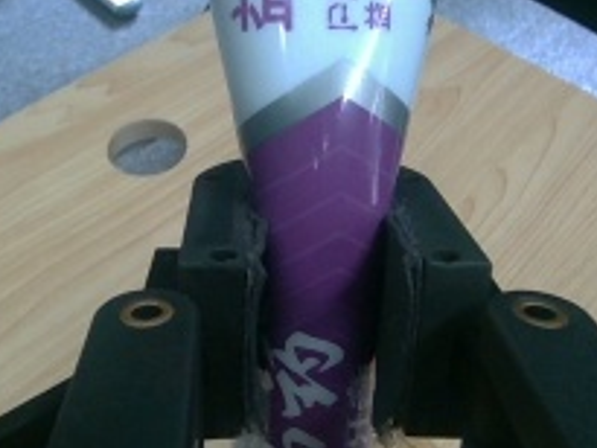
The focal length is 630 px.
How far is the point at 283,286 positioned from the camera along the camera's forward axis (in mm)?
89

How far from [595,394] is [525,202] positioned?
338 mm

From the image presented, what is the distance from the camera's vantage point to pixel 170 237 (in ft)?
1.145

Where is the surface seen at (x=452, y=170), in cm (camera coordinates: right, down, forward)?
(9.3, -3.3, 39.5)

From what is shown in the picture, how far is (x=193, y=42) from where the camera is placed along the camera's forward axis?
453mm

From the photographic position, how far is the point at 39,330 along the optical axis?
310 millimetres

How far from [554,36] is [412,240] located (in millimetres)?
1579

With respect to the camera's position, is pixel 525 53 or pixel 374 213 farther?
pixel 525 53

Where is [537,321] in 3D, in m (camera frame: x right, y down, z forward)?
(0.027, 0.011, 0.075)

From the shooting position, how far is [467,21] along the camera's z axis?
4.936 feet

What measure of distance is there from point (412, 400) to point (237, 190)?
3.8cm

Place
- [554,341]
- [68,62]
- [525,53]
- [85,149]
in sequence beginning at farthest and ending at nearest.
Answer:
[525,53], [68,62], [85,149], [554,341]

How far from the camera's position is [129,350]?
2.61 inches

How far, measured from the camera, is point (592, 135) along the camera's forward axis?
42.2 centimetres

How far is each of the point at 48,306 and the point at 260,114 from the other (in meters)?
0.272

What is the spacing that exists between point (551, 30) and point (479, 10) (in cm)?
17.1

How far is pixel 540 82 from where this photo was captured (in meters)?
0.452

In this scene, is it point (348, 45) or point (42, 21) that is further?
point (42, 21)

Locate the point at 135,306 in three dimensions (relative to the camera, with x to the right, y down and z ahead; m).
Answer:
(-0.019, 0.010, 0.074)

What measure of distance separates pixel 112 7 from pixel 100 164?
118.0cm

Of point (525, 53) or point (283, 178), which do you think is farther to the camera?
point (525, 53)

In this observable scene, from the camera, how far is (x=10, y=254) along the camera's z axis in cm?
33.5

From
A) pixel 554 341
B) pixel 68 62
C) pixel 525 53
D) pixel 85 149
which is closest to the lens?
pixel 554 341
